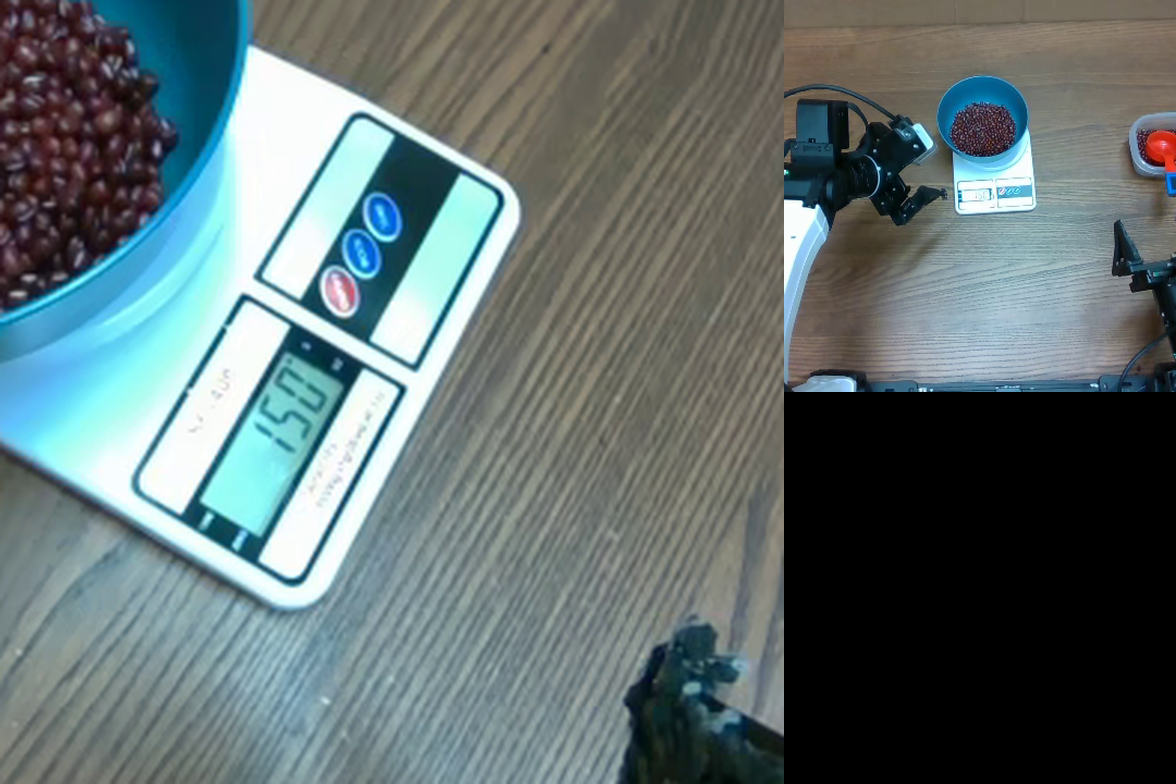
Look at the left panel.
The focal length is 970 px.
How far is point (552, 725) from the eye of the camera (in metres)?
0.284

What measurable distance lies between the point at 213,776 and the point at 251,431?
96 millimetres

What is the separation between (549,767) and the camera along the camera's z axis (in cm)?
28.1

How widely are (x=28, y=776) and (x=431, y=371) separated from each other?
0.533ft

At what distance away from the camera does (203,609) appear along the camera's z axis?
0.902 feet

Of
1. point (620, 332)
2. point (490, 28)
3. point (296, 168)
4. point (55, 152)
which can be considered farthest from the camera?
point (490, 28)

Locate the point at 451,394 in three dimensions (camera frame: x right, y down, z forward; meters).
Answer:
(0.017, 0.001, 0.310)

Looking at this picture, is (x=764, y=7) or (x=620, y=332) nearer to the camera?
(x=620, y=332)

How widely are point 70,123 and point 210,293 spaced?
6.3 cm

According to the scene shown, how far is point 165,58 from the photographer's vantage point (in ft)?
0.885

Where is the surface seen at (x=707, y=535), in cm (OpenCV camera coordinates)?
(9.0, 4.2, 31.1)

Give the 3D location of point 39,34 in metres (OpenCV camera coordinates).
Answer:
(-0.100, -0.103, 0.262)

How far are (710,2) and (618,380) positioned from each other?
0.501 feet

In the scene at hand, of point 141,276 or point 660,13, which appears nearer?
point 141,276

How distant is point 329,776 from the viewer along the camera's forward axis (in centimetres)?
26.8

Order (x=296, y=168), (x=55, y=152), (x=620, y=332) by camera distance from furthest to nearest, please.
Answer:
(x=620, y=332) > (x=296, y=168) > (x=55, y=152)

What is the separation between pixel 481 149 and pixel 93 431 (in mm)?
164

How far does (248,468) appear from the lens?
271mm

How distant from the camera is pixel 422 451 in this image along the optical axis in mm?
302

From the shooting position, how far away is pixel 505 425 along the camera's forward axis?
1.017ft

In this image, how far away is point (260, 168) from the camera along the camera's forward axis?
11.69 inches

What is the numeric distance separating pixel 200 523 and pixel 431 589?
2.79 inches

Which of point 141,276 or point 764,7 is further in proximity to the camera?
point 764,7
